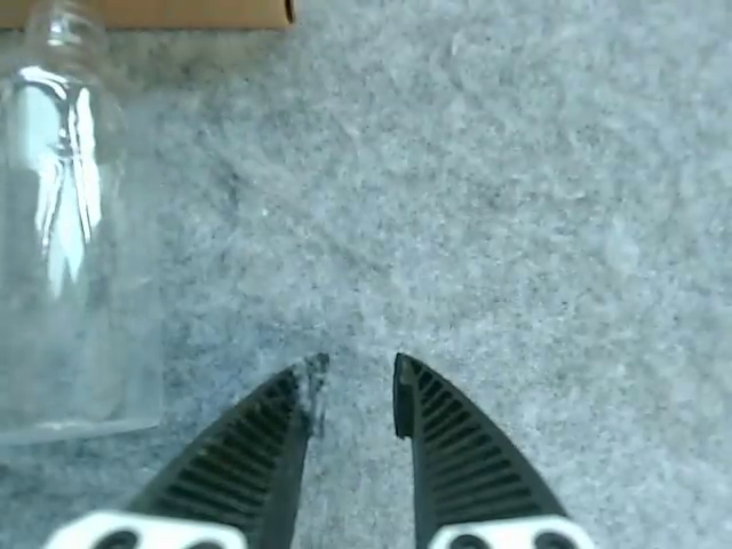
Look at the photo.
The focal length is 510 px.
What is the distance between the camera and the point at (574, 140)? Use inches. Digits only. 6.5
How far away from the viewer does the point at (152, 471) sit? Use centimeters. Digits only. 13.4
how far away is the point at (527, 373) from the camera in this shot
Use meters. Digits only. 0.147
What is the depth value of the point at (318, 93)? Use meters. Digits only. 0.162
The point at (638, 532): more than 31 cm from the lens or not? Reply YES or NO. NO
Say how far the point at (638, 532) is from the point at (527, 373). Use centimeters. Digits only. 5.1
